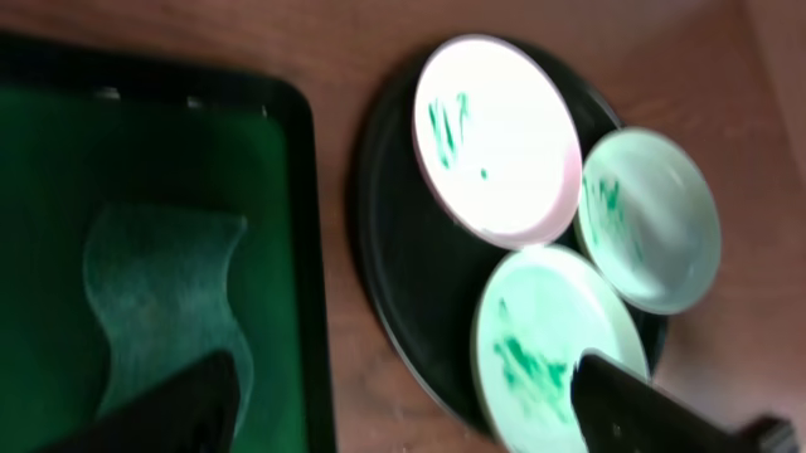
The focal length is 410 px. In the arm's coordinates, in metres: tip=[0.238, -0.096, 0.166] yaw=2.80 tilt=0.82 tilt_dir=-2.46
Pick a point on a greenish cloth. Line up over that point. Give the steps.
Greenish cloth: at (165, 290)
Spot straight below the gripper: (258, 337)
Offset right in the image ≈ -0.051 m
Offset up in the image ≈ 0.024 m
Image right, in the arm's axes = (cos(yaw), sin(yaw)) = (cos(2.80), sin(2.80)) = (-0.942, 0.335)
Image up, in the arm's axes = (-sin(yaw), cos(yaw)) = (-0.335, -0.942)
Move = offset right × image right + offset up × image up = -0.051 × (-0.942, 0.335) + 0.024 × (-0.335, -0.942) = (0.040, -0.040) m
Target = tip + move = (0.238, -0.096) + (0.040, -0.040) = (0.278, -0.136) m
Distance to move = √(0.040² + (-0.040)²) = 0.057 m
Lined up to begin with (within 0.02 m)? 0.057 ≥ 0.02, so no
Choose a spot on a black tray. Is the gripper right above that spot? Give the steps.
Black tray: at (384, 253)
Spot straight below the gripper: (258, 337)
Offset right in the image ≈ 0.083 m
Offset up in the image ≈ 0.057 m
Image right, in the arm's axes = (cos(yaw), sin(yaw)) = (cos(2.80), sin(2.80)) = (-0.942, 0.335)
Image up, in the arm's axes = (-sin(yaw), cos(yaw)) = (-0.335, -0.942)
Move = offset right × image right + offset up × image up = 0.083 × (-0.942, 0.335) + 0.057 × (-0.335, -0.942) = (-0.097, -0.026) m
Target = tip + move = (0.238, -0.096) + (-0.097, -0.026) = (0.141, -0.122) m
Distance to move = √((-0.097)² + (-0.026)²) = 0.100 m
Lined up (within 0.02 m)? 0.100 ≥ 0.02, so no
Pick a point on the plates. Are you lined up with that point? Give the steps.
Plates: at (498, 131)
Spot straight below the gripper: (258, 337)
Offset right in the image ≈ 0.193 m
Offset up in the image ≈ 0.179 m
Image right, in the arm's axes = (cos(yaw), sin(yaw)) = (cos(2.80), sin(2.80)) = (-0.942, 0.335)
Image up, in the arm's axes = (-sin(yaw), cos(yaw)) = (-0.335, -0.942)
Move = offset right × image right + offset up × image up = 0.193 × (-0.942, 0.335) + 0.179 × (-0.335, -0.942) = (-0.242, -0.104) m
Target = tip + move = (0.238, -0.096) + (-0.242, -0.104) = (-0.004, -0.200) m
Distance to move = √((-0.242)² + (-0.104)²) = 0.263 m
Lined up (within 0.02 m)? 0.263 ≥ 0.02, so no
